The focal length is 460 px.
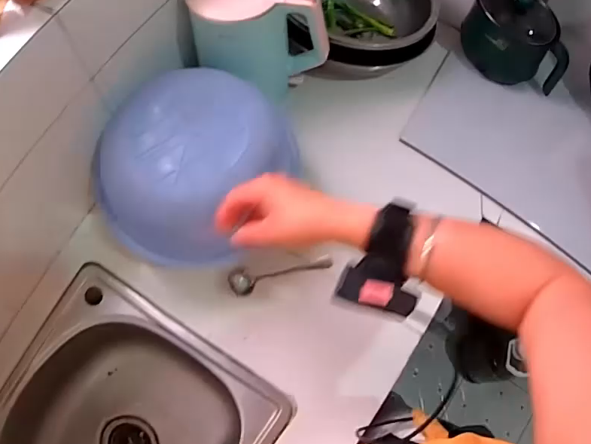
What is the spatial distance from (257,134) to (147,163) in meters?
0.138

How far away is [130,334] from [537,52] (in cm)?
95.3

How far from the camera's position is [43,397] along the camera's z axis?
718 mm

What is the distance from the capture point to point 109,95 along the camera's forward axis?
59.5cm

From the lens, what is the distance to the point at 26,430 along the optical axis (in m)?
0.694

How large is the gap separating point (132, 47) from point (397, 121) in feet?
1.465

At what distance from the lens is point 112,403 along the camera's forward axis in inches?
29.30

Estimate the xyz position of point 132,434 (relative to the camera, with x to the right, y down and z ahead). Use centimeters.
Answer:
(-28.9, 38.3, 73.4)

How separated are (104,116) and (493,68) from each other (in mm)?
686

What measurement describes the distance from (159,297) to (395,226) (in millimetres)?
416

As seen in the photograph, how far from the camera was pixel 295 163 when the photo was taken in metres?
0.634

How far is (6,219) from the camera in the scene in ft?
1.689

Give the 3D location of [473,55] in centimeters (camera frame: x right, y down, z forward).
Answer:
(34.0, -31.4, 78.7)

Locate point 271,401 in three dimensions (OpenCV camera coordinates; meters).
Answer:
(-0.030, 0.251, 0.617)

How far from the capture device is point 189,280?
67.4 centimetres

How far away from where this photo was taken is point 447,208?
72.8 centimetres

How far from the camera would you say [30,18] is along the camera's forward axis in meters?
0.417
